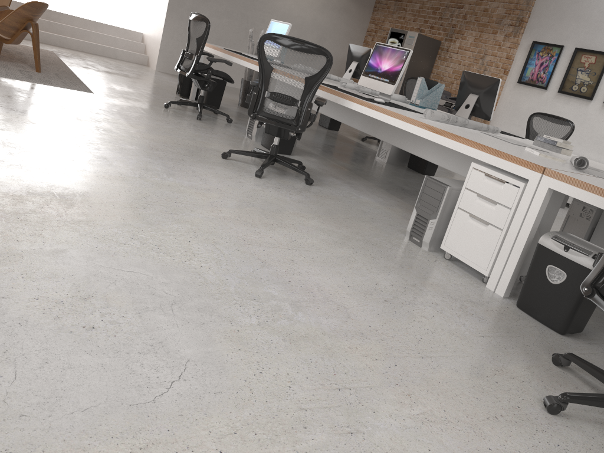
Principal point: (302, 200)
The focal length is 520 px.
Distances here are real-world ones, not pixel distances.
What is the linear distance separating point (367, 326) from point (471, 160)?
2.51m

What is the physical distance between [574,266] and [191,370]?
2.00 meters

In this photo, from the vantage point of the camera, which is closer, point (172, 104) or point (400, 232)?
point (400, 232)

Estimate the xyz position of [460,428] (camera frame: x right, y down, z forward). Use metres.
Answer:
(0.52, 0.75, 1.71)

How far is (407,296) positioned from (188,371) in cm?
135

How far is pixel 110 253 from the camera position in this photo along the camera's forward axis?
2.21m

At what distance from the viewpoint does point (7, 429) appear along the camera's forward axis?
4.05 feet

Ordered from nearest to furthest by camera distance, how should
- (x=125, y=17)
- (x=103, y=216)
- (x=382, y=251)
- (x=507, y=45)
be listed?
(x=103, y=216)
(x=382, y=251)
(x=507, y=45)
(x=125, y=17)

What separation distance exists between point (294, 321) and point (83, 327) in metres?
0.79

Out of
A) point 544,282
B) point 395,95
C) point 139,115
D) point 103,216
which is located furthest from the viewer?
point 395,95

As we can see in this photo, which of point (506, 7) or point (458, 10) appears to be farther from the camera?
point (458, 10)

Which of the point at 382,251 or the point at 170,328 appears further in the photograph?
the point at 382,251

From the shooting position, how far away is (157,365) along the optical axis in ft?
5.25

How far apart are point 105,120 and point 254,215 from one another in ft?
6.88

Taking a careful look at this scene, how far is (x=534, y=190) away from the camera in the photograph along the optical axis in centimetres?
287

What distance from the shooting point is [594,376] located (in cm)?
217

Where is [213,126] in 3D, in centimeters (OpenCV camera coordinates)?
(-95, -79, 559)

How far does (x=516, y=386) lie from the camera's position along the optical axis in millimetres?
2076

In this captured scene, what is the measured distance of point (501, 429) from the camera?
1.77m

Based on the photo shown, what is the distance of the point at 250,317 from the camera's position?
6.65 feet

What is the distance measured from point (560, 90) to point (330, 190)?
5.04m

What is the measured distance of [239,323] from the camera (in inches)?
77.1

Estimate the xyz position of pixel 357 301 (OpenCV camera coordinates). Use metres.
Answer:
(0.26, 0.47, 2.42)
